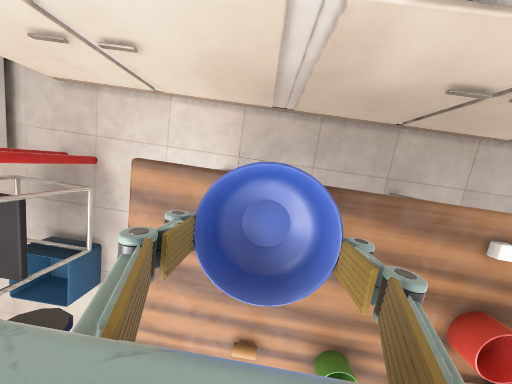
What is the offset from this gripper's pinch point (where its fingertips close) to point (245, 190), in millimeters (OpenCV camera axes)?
(-20, -45, 0)

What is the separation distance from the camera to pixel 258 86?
0.77 meters

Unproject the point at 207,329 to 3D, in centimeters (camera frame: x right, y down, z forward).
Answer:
(-10.6, 30.0, 41.2)

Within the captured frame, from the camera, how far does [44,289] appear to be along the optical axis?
1191 millimetres

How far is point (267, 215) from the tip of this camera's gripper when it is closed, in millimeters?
21

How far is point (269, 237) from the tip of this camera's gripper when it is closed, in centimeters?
1.5

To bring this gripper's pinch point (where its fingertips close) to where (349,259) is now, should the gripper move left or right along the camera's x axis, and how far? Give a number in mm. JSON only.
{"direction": "right", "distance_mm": 61}

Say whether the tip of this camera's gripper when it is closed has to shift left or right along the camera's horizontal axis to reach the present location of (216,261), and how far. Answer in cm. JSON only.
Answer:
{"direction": "left", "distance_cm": 4.8}

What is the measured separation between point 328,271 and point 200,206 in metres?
0.12

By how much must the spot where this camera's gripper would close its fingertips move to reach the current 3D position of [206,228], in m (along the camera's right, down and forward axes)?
(-0.057, -0.009, -0.016)

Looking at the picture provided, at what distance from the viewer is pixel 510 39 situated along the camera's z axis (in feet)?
1.22

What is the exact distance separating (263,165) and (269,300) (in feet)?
0.40

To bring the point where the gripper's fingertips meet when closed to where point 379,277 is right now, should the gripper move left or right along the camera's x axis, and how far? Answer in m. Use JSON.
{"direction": "right", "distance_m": 0.071}

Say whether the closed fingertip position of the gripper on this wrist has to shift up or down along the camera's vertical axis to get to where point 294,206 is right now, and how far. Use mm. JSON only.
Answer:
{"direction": "up", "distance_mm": 28}

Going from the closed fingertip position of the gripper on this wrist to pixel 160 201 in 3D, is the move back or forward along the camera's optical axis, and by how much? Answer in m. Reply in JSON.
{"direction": "forward", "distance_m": 0.183}

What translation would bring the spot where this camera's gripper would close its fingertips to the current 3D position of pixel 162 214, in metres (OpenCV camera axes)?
(-0.198, 0.002, 0.186)

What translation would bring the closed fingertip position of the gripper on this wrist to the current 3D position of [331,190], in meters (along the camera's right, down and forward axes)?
(0.134, -0.046, 0.164)

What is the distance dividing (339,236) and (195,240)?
0.12 metres

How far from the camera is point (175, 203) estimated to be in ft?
1.24

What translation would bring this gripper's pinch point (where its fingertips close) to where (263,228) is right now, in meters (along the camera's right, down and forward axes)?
(-0.001, -0.003, 0.012)
